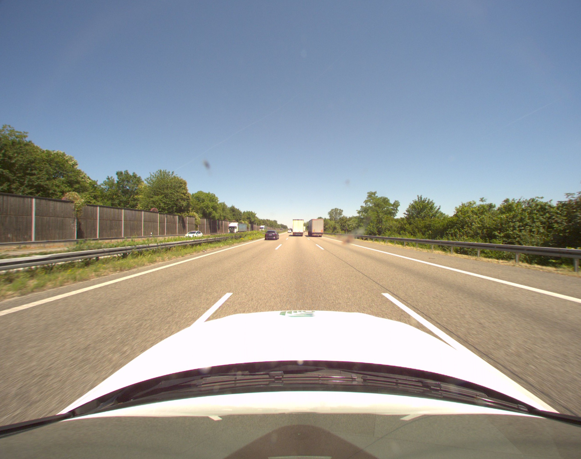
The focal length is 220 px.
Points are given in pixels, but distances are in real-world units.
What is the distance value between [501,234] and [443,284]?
12375 millimetres

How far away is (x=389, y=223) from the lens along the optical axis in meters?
33.5

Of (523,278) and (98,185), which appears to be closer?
(523,278)

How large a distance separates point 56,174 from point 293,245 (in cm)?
5990

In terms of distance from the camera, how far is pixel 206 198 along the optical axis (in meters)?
68.1

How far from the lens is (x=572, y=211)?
34.4ft

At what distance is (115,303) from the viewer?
4.67 m

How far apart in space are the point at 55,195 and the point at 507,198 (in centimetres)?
4576

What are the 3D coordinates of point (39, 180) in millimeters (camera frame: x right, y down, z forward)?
(-29771, -5464, 25387)

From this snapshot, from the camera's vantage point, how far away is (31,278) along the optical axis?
6.36 m

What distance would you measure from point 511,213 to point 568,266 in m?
7.40

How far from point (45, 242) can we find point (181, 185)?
110 feet

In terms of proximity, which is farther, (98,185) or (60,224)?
(98,185)

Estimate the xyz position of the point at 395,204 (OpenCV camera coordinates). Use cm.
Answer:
(2084, -493, 4499)

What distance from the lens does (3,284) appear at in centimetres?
584

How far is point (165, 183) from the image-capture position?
49704 mm

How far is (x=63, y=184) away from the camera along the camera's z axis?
50392 millimetres

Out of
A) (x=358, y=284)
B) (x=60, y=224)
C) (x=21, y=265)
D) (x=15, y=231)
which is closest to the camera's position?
(x=358, y=284)

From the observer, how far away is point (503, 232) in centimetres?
1419

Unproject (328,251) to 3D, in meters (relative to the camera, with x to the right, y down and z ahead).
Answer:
(2.41, 1.62, 15.60)

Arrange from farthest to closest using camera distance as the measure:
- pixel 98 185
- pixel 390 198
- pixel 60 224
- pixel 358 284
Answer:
pixel 98 185 → pixel 390 198 → pixel 60 224 → pixel 358 284

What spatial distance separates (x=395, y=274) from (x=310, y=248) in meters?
11.0

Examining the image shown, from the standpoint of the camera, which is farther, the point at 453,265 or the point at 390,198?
the point at 390,198
